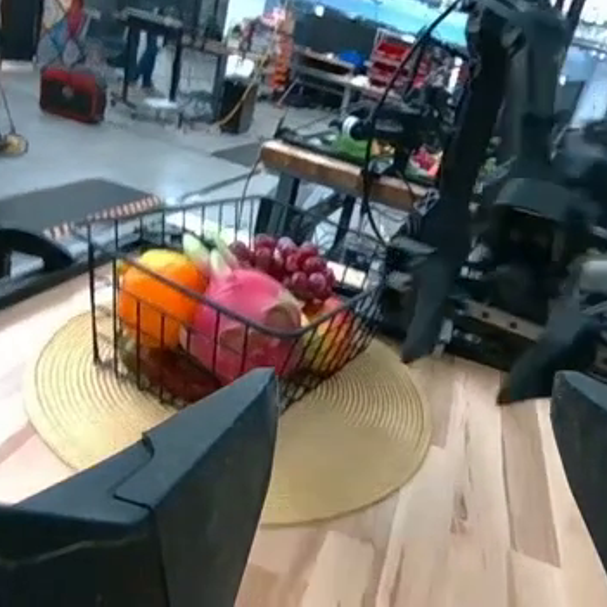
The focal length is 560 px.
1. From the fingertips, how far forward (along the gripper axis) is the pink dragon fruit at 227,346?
roughly 27.8 centimeters
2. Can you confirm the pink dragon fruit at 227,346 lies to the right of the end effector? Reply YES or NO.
NO
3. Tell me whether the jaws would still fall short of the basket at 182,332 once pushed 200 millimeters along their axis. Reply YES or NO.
YES
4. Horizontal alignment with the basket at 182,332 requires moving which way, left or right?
left
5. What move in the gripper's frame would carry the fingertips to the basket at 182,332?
16.1 centimeters to the left / 11.7 centimeters down / 30.3 centimeters forward
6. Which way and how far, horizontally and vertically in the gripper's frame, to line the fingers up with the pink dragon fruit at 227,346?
12.0 centimeters to the left / 11.7 centimeters down
